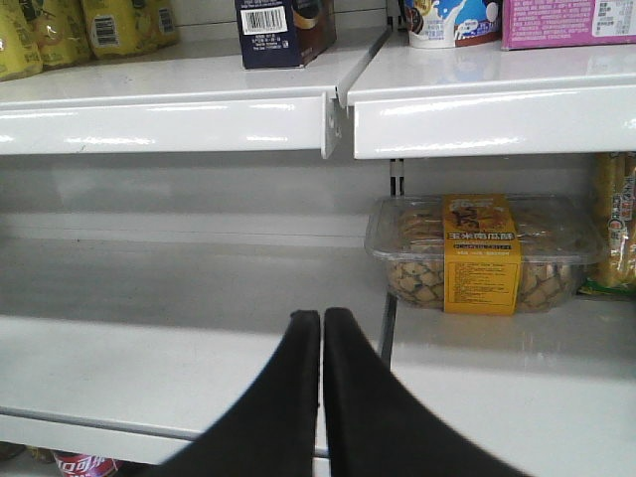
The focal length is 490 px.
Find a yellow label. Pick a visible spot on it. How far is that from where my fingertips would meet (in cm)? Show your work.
Where the fingertips would meet: pixel (324, 343), depth ≈ 12.0 cm
Yellow label: pixel (482, 253), depth ≈ 50.2 cm
Ahead = object depth - fingertip depth = 50.2 - 12.0 = 38.2 cm
Right of the fingertips ≈ 16.2 cm
Down from the fingertips ≈ 0.3 cm
Straight-line distance = √(ahead² + right² + down²) = √(38.2² + 16.2² + 0.3²) = 41.5 cm
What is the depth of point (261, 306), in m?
0.598
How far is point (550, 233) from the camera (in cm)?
52.7
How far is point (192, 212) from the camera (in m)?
0.743
